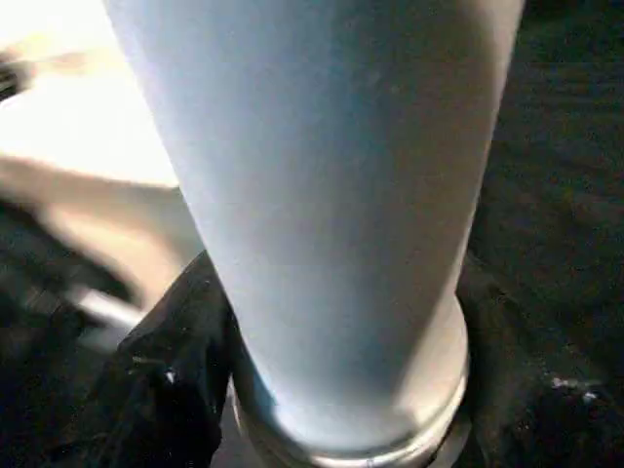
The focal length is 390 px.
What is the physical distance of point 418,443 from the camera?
76 mm

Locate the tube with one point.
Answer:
(331, 195)
